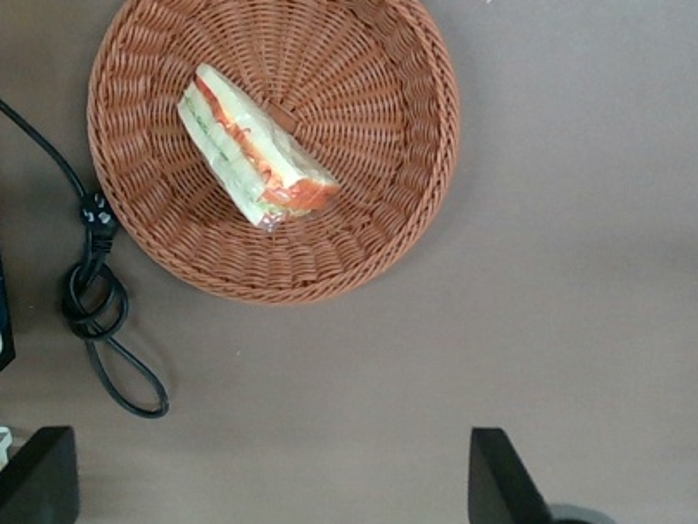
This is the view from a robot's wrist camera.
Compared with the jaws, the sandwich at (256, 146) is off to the left.
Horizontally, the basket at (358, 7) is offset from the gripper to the right.
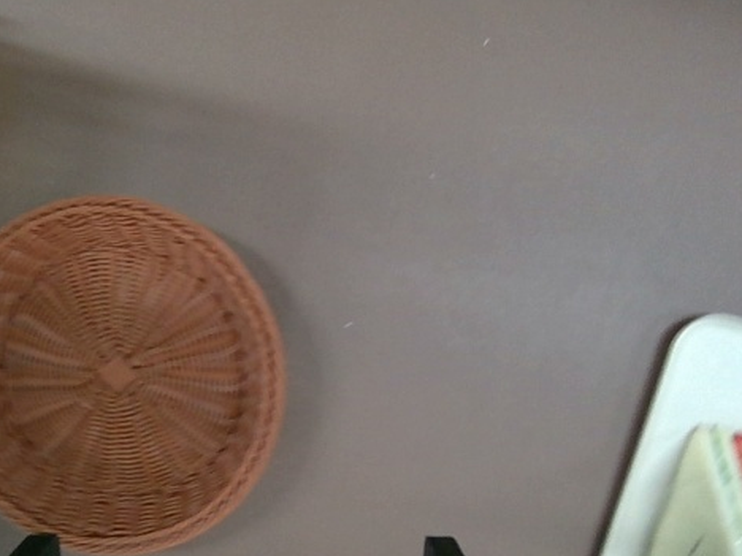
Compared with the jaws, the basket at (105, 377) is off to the left.
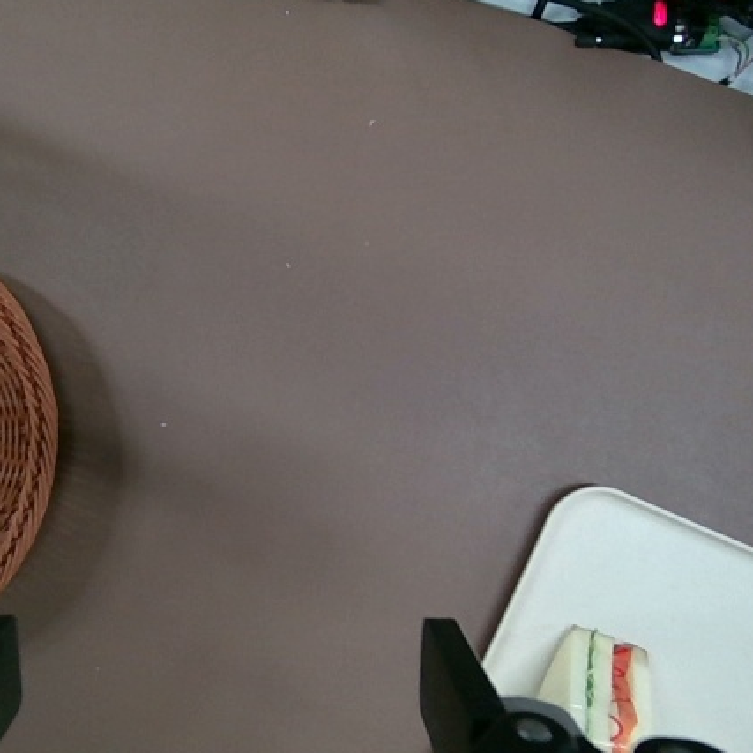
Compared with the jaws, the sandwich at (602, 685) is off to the right.
